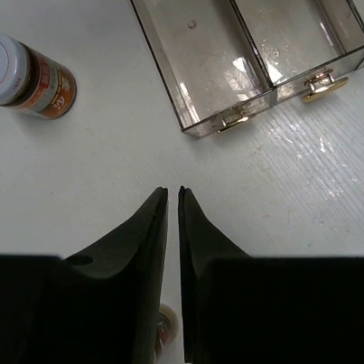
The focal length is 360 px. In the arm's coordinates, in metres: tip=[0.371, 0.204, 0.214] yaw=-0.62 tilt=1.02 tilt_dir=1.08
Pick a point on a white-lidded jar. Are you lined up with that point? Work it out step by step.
White-lidded jar: pixel (7, 75)
Going straight down, the gripper lands at: (223, 198)
Gap right in the picture ≈ -0.168 m
Gap up in the picture ≈ 0.100 m
Picture right, in the arm's axes = (cos(yaw), sin(yaw)) = (cos(-0.62), sin(-0.62)) = (0.814, -0.581)
Picture up, in the arm's axes = (-sin(yaw), cos(yaw)) = (0.581, 0.814)
Move = gap right * picture right + gap up * picture up = -0.168 * (0.814, -0.581) + 0.100 * (0.581, 0.814) = (-0.079, 0.179) m
New position = tip + move = (0.371, 0.204) + (-0.079, 0.179) = (0.292, 0.383) m
Length of the move = sqrt((-0.079)^2 + 0.179^2) = 0.196 m
Lined up (within 0.02 m)? 0.196 >= 0.02, so no
